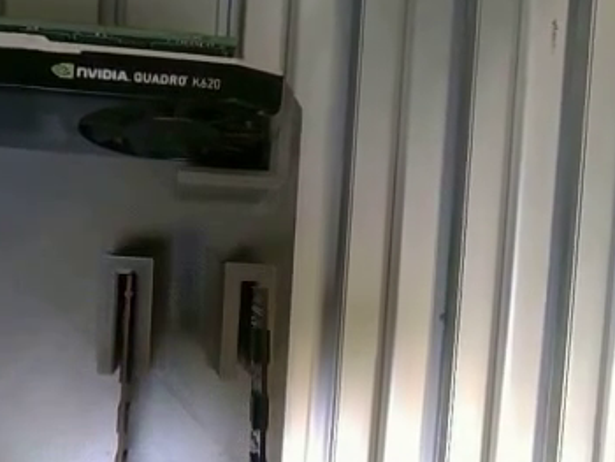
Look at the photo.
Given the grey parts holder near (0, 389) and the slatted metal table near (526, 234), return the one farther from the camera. The slatted metal table.
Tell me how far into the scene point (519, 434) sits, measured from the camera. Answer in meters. 0.25 m.
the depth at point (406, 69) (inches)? 10 in.
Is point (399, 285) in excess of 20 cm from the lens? Yes.
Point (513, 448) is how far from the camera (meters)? 0.25 m.
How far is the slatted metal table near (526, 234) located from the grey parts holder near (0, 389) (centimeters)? 18 cm.
